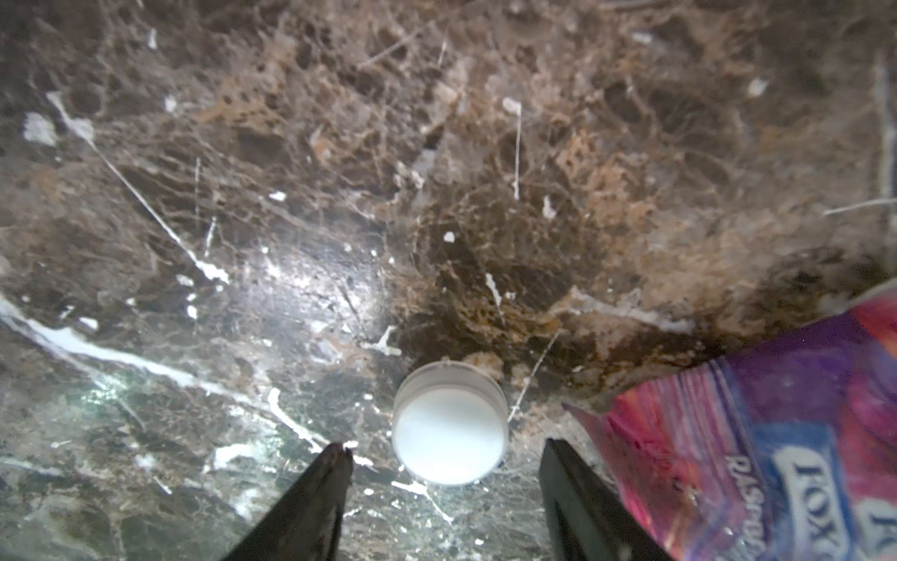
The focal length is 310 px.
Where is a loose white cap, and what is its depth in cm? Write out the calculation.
Position in the image: (449, 427)
Endpoints: (449, 485), (452, 361)
Size in pixels = √((452 - 449)² + (485 - 361)²) = 124 px
Actual size ≈ 4.2 cm
Distance from the camera = focal length × actual size / size in pixels = 310 × 4.2 / 124 = 10.5 cm
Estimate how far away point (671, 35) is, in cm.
7.6
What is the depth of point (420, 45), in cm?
7.9
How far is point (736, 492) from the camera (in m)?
0.076
